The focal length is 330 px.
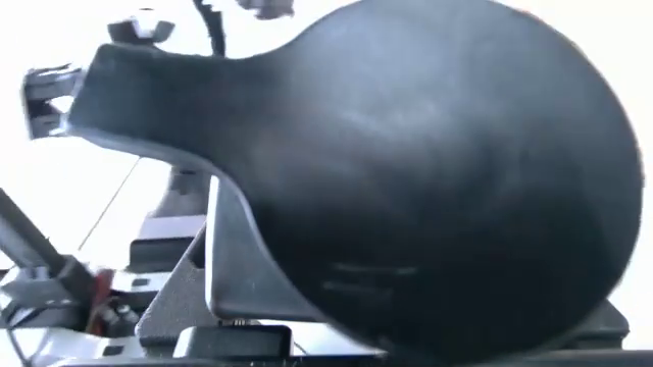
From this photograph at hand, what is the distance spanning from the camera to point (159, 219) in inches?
23.81
